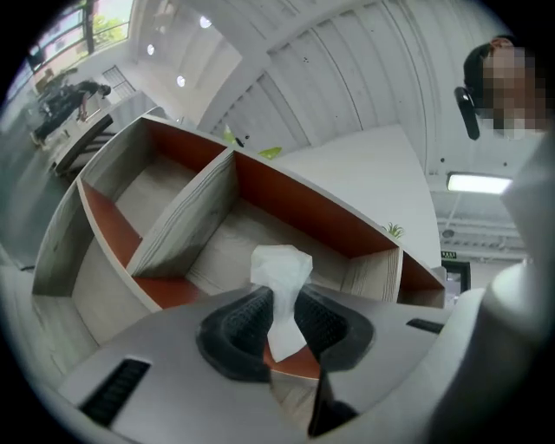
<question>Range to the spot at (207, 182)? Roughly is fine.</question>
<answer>6 inches</answer>
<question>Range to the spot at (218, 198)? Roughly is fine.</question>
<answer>8 inches</answer>
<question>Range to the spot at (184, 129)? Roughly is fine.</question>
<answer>7 inches</answer>
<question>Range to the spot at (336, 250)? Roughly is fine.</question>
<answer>11 inches</answer>
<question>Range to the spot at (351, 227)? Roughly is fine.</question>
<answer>8 inches</answer>
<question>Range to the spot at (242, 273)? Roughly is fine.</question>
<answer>9 inches</answer>
